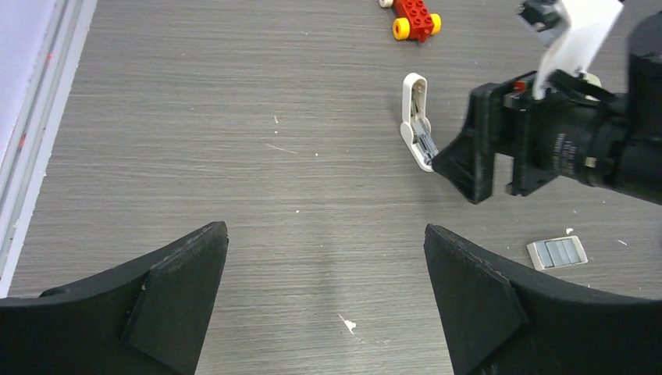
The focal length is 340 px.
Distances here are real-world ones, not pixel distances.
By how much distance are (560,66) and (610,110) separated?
0.148 ft

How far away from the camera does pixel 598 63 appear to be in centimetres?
49.6

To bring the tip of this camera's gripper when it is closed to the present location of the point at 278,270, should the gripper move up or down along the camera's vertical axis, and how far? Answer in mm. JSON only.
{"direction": "down", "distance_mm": 65}

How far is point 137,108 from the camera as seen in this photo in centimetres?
39.3

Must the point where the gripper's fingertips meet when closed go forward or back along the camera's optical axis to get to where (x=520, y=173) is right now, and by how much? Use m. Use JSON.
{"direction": "forward", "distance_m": 0.113}

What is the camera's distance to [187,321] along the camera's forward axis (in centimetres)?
10.8

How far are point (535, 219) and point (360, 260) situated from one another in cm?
21.6

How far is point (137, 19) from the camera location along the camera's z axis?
1.450 ft

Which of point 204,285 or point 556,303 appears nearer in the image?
point 556,303

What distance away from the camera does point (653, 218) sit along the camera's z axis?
407 mm

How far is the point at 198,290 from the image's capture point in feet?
0.38

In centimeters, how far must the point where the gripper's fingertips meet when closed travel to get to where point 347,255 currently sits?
21.2

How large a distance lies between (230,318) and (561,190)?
1.336ft

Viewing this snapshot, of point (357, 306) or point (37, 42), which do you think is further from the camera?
point (37, 42)

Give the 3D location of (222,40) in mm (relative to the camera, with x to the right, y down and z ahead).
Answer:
(-144, -195, 443)

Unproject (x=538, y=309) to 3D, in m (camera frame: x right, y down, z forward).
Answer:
(0.042, 0.025, 0.068)

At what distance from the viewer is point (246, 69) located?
0.43 metres

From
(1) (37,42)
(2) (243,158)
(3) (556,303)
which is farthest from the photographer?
(1) (37,42)

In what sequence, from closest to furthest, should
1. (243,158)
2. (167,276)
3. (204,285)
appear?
1. (167,276)
2. (204,285)
3. (243,158)

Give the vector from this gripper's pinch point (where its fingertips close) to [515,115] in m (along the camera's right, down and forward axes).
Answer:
(0.141, -0.073, 0.100)

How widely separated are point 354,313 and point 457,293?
24.1 centimetres

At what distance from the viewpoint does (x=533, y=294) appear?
0.07 metres

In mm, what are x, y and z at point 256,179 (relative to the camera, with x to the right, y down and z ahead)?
(-83, -10, 376)

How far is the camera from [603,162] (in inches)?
8.43

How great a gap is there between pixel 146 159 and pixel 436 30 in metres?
0.41

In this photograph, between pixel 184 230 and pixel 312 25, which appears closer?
pixel 184 230

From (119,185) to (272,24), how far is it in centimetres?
28.5
